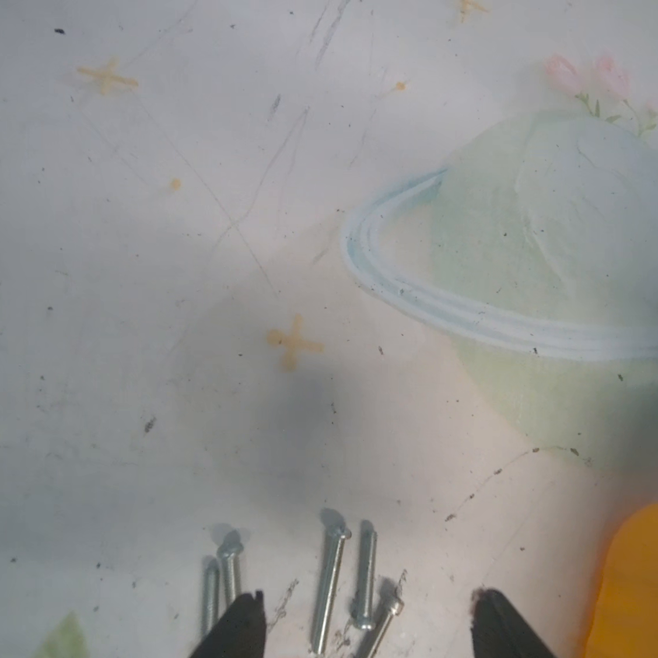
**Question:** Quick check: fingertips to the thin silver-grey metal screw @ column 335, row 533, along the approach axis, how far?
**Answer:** Approximately 5.0cm.

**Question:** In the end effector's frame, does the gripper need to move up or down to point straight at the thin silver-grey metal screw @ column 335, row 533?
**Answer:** Down.

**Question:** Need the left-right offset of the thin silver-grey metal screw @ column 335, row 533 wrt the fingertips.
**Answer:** Left by 1.3cm.

